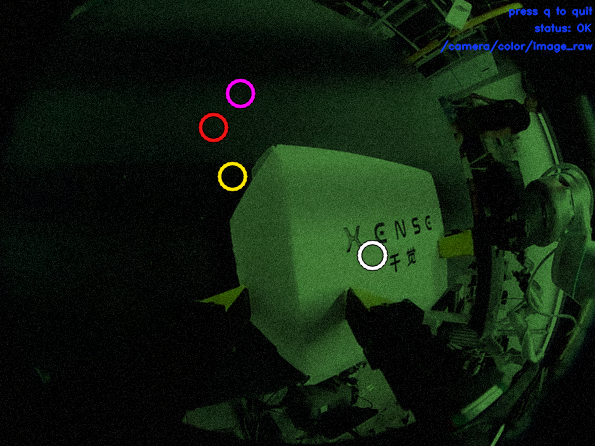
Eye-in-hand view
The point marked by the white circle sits 0.123 metres from the camera.
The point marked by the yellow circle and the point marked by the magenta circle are 0.079 metres apart.
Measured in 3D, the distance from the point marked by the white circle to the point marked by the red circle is 0.145 metres.
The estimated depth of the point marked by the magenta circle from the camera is 0.139 metres.
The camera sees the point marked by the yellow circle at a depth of 0.129 metres.
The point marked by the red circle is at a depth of 0.126 metres.
